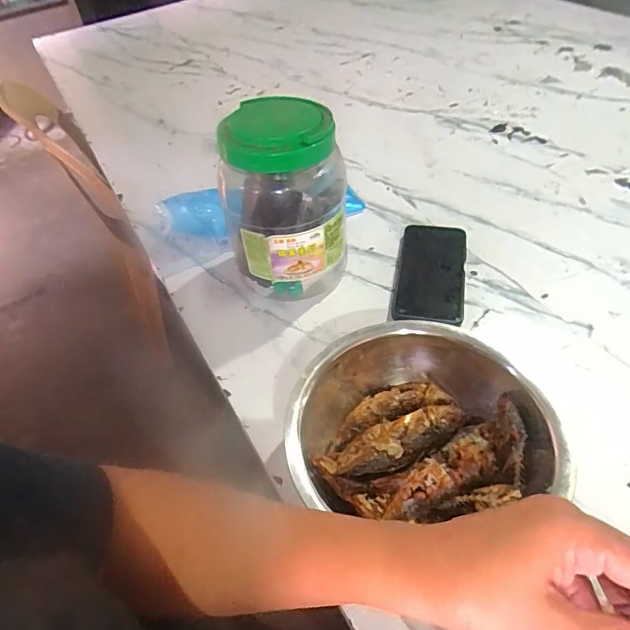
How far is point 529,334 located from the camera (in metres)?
0.510

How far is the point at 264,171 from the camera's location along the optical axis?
44.4 cm

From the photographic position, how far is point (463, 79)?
1001 millimetres

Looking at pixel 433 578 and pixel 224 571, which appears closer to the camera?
pixel 433 578

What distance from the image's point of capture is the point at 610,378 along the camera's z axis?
47.0 centimetres

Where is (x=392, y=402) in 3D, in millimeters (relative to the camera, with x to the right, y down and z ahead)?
(74, 83, 439)

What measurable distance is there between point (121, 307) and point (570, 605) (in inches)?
61.13

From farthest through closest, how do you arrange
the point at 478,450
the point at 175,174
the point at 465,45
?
the point at 465,45, the point at 175,174, the point at 478,450

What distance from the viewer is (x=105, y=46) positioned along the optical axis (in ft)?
4.233

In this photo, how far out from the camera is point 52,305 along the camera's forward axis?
5.293 ft

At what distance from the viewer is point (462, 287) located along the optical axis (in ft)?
1.794

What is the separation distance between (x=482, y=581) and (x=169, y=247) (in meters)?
0.559

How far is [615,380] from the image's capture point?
46.9 centimetres

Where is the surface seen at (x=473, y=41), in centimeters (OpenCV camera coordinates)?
(39.8, -68.7, 116.9)

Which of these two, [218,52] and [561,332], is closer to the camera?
[561,332]

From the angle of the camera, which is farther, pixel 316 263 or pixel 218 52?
pixel 218 52

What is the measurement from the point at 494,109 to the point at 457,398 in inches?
26.67

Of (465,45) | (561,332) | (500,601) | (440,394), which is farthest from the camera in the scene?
(465,45)

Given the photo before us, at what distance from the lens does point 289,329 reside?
0.539 meters

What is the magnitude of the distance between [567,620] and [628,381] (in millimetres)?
341

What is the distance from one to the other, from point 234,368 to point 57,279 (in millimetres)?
1467

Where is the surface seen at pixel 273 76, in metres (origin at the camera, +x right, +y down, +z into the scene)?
(-0.099, -0.559, 1.074)

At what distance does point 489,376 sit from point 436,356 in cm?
4.9
